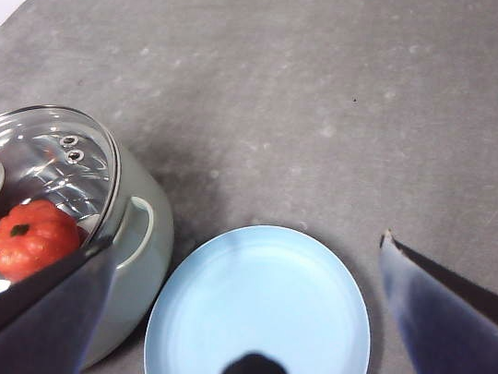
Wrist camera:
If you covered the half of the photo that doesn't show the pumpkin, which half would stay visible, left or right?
left
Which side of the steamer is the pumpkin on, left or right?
left
